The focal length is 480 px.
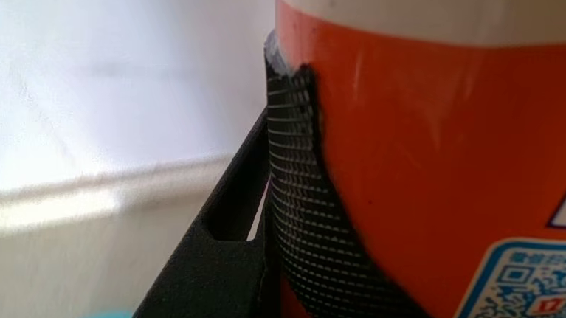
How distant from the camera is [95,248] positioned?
1.782ft

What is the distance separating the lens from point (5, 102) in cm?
43.4

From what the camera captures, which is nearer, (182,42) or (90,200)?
(182,42)

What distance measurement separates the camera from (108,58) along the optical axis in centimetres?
41.6

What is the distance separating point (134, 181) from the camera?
52.5 centimetres

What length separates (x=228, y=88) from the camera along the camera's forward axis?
17.96 inches

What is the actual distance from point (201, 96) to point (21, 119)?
15.2cm

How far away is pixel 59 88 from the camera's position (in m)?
0.432

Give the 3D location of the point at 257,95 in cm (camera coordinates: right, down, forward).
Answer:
(-2.2, -6.2, 46.7)

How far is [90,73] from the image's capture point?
424mm

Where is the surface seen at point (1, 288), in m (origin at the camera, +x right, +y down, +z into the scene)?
(-0.271, 0.125, 0.523)

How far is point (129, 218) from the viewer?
0.563 meters

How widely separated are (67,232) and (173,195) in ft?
0.389

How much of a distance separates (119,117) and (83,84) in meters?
0.046

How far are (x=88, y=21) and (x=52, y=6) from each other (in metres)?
0.025

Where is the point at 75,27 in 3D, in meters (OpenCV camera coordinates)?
(-0.158, -0.103, 0.391)

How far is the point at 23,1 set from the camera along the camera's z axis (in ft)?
1.216

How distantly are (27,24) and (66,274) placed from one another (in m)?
0.259

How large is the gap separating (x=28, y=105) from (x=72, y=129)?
0.134 ft
